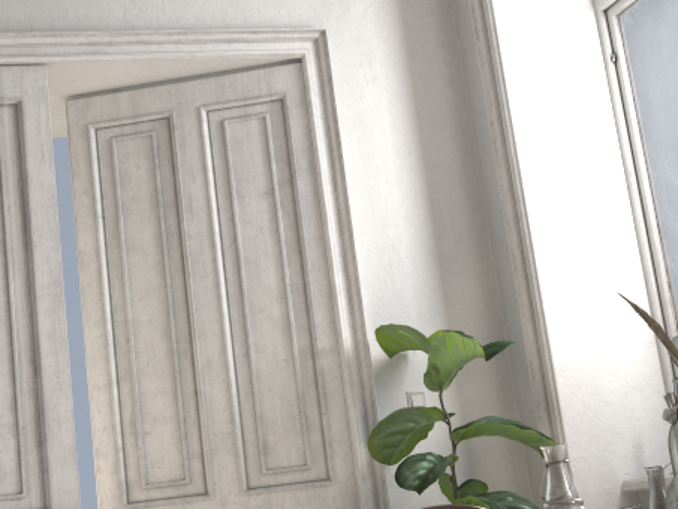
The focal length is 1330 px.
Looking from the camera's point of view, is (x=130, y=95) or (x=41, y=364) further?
(x=130, y=95)

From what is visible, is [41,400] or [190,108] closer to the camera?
[41,400]

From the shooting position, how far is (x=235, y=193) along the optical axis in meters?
5.52

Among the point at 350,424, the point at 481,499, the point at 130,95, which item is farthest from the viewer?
the point at 130,95

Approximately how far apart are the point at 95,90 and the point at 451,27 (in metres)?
1.57

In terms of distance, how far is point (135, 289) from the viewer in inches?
216

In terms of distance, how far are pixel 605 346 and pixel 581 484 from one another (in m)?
0.54

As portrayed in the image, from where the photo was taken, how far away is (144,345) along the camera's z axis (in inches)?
214

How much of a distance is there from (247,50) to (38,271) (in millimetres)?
1282

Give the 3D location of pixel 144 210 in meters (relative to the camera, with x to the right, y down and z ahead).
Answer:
(-0.82, -0.19, 5.54)

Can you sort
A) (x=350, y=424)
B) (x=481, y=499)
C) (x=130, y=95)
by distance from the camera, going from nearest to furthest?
(x=481, y=499)
(x=350, y=424)
(x=130, y=95)

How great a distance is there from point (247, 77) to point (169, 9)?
436mm

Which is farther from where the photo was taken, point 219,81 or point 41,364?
point 219,81

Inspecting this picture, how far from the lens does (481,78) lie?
561cm

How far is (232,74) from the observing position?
5.59 meters

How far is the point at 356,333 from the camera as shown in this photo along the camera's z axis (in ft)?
17.5

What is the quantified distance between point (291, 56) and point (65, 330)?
150 cm

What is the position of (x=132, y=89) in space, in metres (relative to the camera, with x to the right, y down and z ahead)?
(-0.89, -0.71, 5.65)

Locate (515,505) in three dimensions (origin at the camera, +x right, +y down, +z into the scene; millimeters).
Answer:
(623, 888, 4805)

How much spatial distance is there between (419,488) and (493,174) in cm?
147

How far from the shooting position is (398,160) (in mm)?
5586

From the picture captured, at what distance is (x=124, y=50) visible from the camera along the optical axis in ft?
17.5

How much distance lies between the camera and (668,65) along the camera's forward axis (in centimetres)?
521
